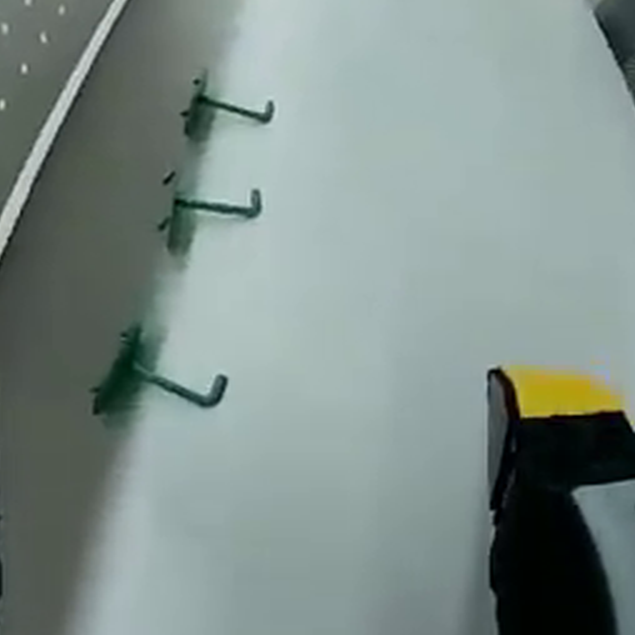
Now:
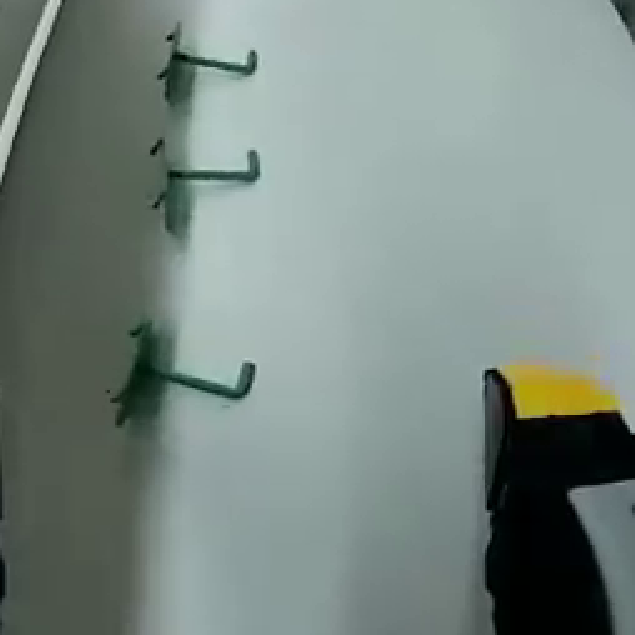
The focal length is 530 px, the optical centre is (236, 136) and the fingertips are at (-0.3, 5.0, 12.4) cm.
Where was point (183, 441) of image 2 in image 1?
[154, 438]
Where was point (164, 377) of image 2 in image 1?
[144, 379]
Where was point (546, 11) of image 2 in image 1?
[557, 84]
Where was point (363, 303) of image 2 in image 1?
[339, 335]
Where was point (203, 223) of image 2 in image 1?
[202, 249]
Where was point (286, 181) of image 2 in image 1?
[285, 218]
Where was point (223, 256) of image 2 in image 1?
[218, 279]
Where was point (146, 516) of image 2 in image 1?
[114, 504]
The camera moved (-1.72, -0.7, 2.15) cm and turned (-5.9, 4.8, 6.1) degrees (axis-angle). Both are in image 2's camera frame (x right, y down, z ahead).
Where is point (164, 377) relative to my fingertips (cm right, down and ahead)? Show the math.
Match in image 1: (144, 379)
Lens distortion: too large to triangulate
Depth by eye ≈ 17.8 cm
Right of the camera ≈ -2.6 cm
Down from the camera ≈ 8.8 cm
Offset = (right, down, depth) - fingertips = (-2.6, 8.8, 17.8) - (-0.3, 5.0, 12.4) = (-2.3, 3.8, 5.4) cm
Between the fingers? no
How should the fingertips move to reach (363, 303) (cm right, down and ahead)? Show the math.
Match in image 1: (339, 335)
Lens distortion: large, but it has little effect on this depth
Without the rotation = (339, 335) rotated by (5.9, -4.8, -6.1) degrees = (308, 264)
Shift in x = 308 - 363 = -55 px
Pixels from centre = 308 - 236 = 72 px
Depth = (focal length × move right - pixels from centre × move ahead) / shift = (530 × (-1.72) - 72 × 2.15) / (-55) = (-911.6 - 154.8) / (-55) = -1066.4 / (-55) = 19.4 cm
Right of the camera ≈ 4.9 cm
Down from the camera ≈ 6.5 cm
Offset = (right, down, depth) - fingertips = (4.9, 6.5, 19.4) - (-0.3, 5.0, 12.4) = (5.2, 1.5, 7.0) cm
Between the fingers? no
